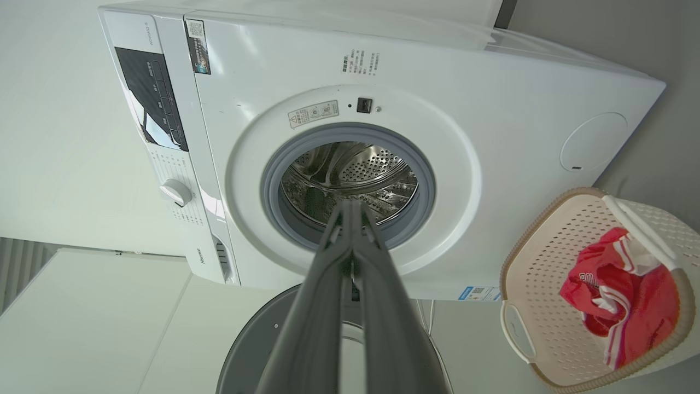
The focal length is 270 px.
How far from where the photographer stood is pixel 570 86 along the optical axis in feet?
1.256

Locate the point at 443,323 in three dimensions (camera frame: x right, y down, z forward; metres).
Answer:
(0.414, 0.559, 1.144)

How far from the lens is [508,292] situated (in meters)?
0.548

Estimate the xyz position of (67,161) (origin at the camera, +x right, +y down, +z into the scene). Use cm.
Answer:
(-115.4, -13.3, 106.8)

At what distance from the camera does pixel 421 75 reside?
371mm

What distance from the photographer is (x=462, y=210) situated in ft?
1.804

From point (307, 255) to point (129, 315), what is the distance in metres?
1.112

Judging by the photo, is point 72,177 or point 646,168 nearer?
point 646,168

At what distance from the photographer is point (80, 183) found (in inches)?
44.76

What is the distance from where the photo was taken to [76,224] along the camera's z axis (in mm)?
1305

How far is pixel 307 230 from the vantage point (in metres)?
0.639

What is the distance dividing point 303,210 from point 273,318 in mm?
254

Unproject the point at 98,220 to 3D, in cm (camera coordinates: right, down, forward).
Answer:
(-121.5, 13.2, 128.2)

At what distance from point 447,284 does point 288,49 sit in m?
0.639

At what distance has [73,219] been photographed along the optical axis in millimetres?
1280

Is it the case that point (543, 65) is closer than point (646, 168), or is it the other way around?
point (543, 65)

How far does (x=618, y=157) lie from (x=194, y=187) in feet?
2.585

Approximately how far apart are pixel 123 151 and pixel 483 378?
1.542m

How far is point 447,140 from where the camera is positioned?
17.83 inches

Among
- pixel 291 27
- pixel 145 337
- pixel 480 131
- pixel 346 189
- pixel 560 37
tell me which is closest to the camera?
pixel 291 27

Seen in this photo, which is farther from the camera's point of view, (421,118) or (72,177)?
(72,177)

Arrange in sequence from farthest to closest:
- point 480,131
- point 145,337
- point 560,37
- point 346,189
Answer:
point 145,337, point 346,189, point 560,37, point 480,131

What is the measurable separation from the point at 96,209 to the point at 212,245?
1087 mm
